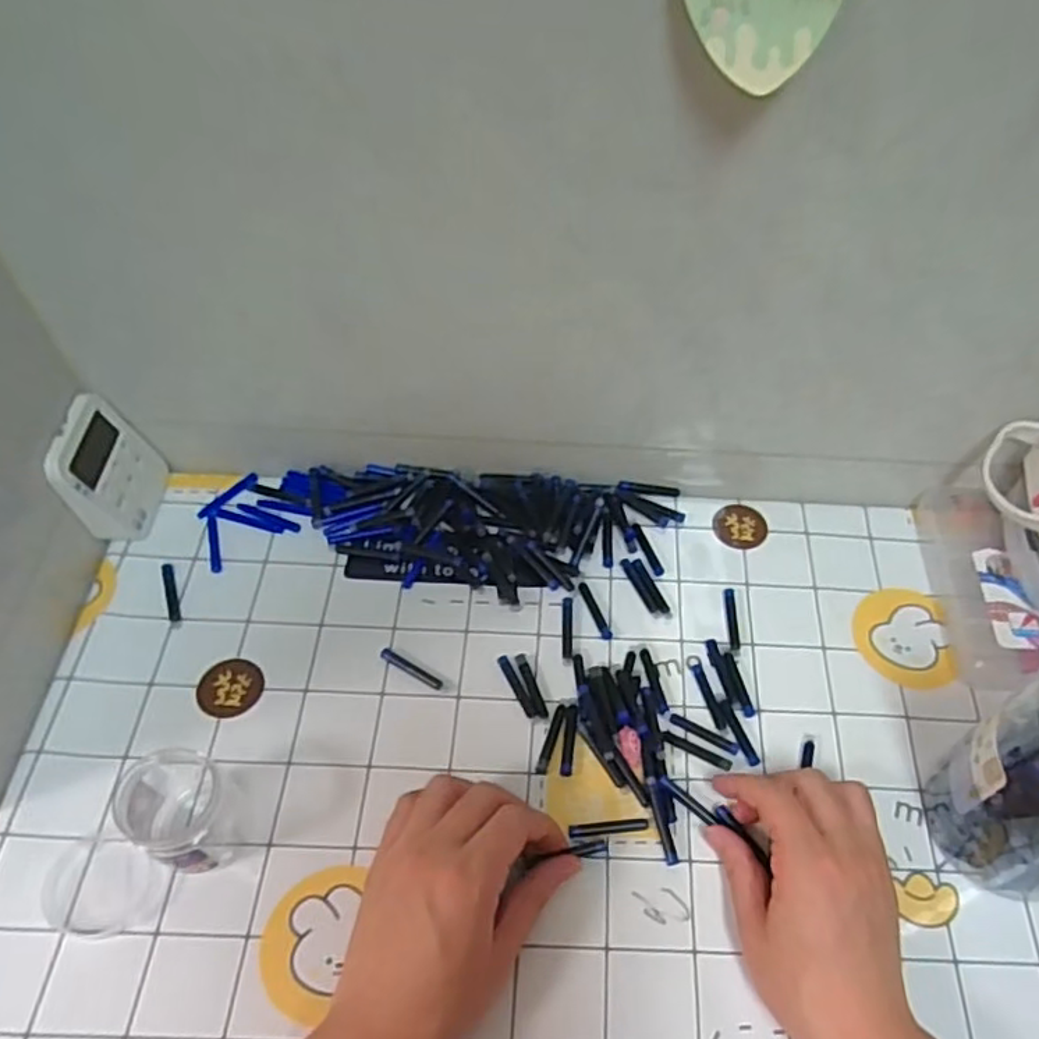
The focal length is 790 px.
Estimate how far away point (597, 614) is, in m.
0.537
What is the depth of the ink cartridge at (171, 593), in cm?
52.6
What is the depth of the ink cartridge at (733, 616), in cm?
54.0
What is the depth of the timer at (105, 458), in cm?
53.3
